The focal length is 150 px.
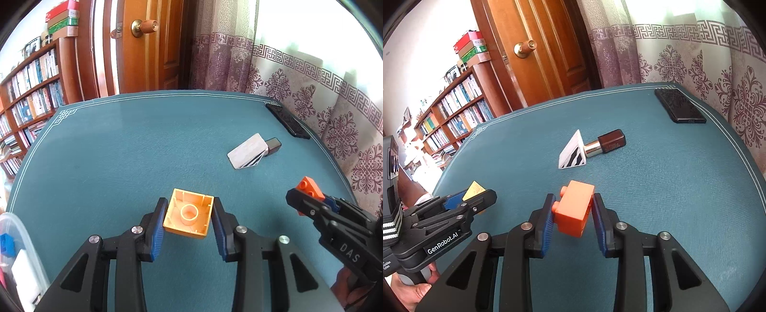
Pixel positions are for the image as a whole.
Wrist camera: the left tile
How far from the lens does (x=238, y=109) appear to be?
1.161 ft

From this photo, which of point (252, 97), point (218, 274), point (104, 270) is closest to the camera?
point (104, 270)

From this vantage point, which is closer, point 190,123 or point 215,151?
point 215,151

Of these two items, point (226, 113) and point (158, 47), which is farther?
point (158, 47)

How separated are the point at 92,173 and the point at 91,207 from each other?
57mm

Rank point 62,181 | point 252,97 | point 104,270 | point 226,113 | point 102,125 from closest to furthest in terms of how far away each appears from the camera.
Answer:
point 104,270 → point 62,181 → point 102,125 → point 226,113 → point 252,97

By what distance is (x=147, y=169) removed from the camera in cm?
19.6

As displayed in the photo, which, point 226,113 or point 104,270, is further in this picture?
point 226,113

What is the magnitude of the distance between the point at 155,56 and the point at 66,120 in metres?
0.433

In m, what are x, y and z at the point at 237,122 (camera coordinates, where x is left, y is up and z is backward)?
(-0.106, 0.094, -0.302)

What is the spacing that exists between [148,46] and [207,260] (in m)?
0.635

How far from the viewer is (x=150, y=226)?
80 millimetres

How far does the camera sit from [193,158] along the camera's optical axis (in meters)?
0.216

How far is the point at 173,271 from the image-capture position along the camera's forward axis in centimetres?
11.4

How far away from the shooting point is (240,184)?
19.2 cm

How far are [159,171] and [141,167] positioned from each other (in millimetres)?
27

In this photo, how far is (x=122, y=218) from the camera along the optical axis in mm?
146

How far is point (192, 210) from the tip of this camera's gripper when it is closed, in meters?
0.028

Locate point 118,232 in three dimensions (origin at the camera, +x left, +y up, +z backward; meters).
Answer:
(0.076, -0.071, -0.135)

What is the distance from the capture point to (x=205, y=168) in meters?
0.206

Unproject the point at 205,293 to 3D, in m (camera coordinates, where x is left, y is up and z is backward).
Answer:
(-0.015, -0.119, -0.100)

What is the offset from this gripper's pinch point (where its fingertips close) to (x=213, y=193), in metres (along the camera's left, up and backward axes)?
(-0.031, 0.001, -0.048)

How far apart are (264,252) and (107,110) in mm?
391

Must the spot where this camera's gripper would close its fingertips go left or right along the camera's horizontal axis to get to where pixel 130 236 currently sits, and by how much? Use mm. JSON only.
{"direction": "left", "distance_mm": 31}

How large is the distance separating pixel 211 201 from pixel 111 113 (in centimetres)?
31.5

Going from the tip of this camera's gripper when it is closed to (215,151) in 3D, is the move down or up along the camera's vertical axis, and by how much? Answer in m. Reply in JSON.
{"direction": "up", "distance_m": 0.057}

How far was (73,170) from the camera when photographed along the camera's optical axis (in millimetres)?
181
